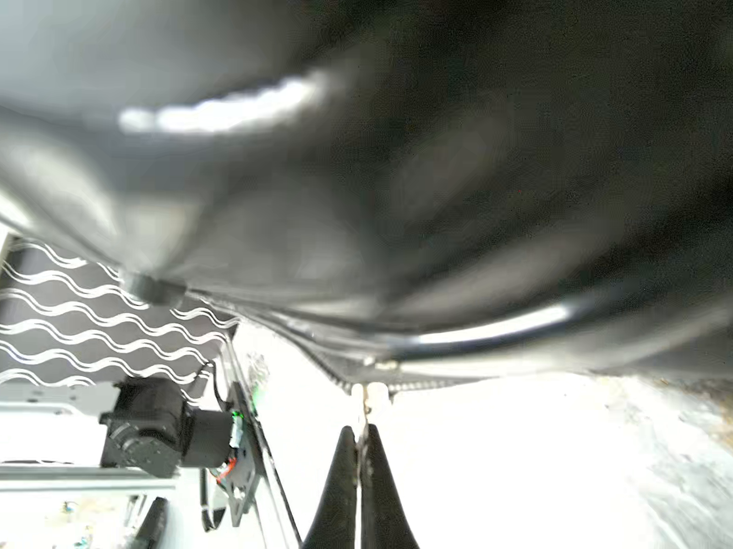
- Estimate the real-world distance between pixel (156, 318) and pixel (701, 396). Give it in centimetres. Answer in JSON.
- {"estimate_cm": 74.3}
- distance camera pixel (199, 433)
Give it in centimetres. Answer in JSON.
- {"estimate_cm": 37.3}
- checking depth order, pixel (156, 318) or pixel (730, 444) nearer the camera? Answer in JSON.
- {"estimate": "pixel (730, 444)"}
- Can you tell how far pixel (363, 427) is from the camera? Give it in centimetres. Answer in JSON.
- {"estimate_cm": 8.7}
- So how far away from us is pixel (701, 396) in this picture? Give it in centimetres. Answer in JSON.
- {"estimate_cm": 9.8}
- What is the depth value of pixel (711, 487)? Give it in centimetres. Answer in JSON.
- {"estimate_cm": 9.2}
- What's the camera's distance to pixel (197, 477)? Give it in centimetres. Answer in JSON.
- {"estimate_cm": 41.3}
